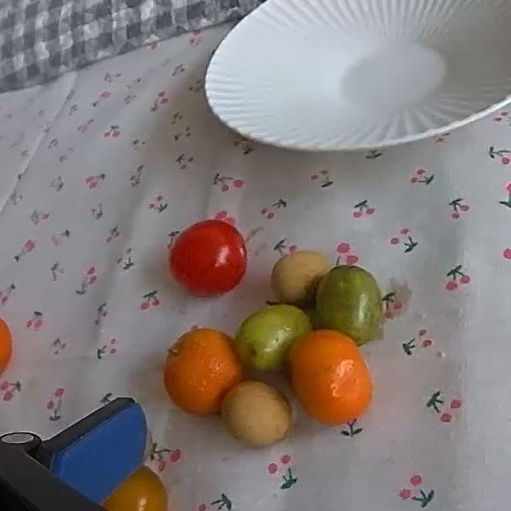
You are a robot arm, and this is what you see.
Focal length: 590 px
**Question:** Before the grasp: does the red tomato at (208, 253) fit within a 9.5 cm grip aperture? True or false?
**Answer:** true

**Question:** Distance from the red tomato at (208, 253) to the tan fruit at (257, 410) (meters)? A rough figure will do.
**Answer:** It's about 0.09 m.

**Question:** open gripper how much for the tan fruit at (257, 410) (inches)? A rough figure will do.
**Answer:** Close to 1 in.

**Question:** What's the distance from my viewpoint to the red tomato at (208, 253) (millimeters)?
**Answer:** I'd estimate 276 mm.

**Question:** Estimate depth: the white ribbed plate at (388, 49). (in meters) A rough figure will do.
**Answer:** That's 0.38 m.

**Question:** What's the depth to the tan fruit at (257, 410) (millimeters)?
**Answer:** 222 mm, roughly.

